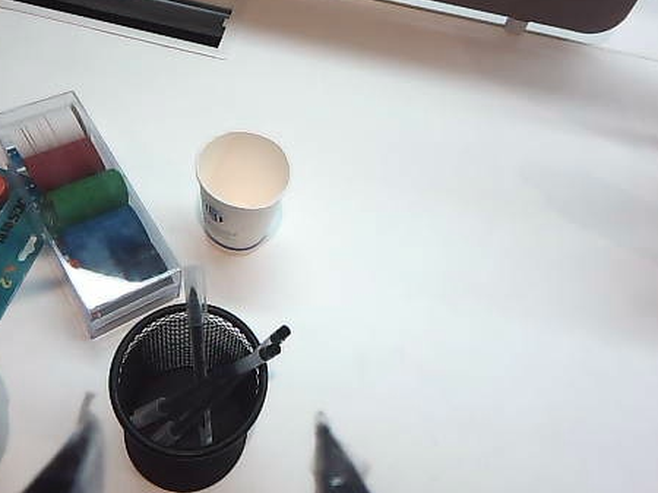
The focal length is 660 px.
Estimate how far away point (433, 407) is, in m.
0.49
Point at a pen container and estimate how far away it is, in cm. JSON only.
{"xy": [152, 363], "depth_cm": 44.2}
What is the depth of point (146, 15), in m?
0.72
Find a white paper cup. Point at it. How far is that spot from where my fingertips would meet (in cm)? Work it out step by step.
Where the fingertips would meet: pixel (205, 433), depth ≈ 9.6 cm
White paper cup: pixel (244, 170), depth ≈ 50.6 cm
Ahead = object depth - fingertip depth = 50.6 - 9.6 = 41.0 cm
Right of the fingertips ≈ -0.8 cm
Down from the fingertips ≈ -4.1 cm
Straight-line distance = sqrt(ahead^2 + right^2 + down^2) = sqrt(41.0^2 + (-0.8)^2 + (-4.1)^2) = 41.2 cm
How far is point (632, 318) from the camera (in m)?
0.55
